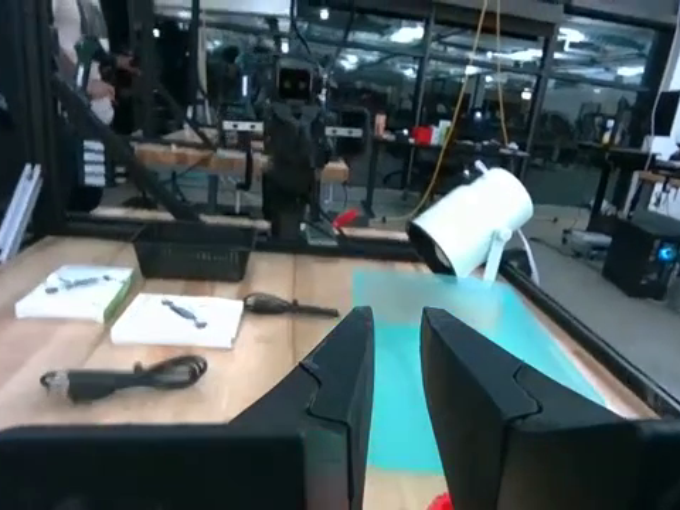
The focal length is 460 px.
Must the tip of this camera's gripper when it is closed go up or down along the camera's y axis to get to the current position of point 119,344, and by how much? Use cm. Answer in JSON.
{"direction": "down", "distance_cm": 6.9}

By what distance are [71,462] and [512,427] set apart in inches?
1.98

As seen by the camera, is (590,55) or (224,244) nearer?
(224,244)

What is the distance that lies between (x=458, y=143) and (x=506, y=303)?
12.002 feet

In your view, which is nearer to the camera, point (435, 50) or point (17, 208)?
point (17, 208)

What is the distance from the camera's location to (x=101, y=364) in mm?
423

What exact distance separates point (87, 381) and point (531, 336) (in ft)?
1.303

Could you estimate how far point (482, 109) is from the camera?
13.599ft

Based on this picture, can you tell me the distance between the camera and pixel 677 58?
151.26 inches

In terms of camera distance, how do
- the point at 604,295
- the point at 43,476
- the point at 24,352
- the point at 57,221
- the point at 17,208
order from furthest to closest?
the point at 604,295
the point at 57,221
the point at 17,208
the point at 24,352
the point at 43,476

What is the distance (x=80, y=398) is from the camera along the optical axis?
0.367 m

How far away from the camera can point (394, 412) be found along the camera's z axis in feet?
1.302

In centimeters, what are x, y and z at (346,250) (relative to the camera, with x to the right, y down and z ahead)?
(1.2, -0.8, 77.2)

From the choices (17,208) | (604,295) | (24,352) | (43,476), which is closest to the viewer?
(43,476)

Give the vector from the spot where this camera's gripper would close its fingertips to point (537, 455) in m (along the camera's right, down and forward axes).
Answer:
(0.008, 0.006, -0.054)

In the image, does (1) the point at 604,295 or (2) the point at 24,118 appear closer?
(2) the point at 24,118

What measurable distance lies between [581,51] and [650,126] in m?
1.098

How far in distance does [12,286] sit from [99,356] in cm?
19.7

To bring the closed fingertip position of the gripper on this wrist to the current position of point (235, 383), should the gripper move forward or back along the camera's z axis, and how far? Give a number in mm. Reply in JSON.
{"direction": "forward", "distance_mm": 308}

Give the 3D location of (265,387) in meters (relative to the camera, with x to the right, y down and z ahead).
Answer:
(-0.066, 0.118, 0.415)

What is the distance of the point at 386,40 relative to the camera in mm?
3985

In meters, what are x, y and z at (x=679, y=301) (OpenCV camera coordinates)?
(2.284, 0.310, 2.973)

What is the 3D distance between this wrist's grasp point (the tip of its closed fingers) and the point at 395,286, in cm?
44.0

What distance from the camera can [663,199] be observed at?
127.33 inches

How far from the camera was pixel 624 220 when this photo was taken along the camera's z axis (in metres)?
3.077

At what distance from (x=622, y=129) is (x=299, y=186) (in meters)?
4.096

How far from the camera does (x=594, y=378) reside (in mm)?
482
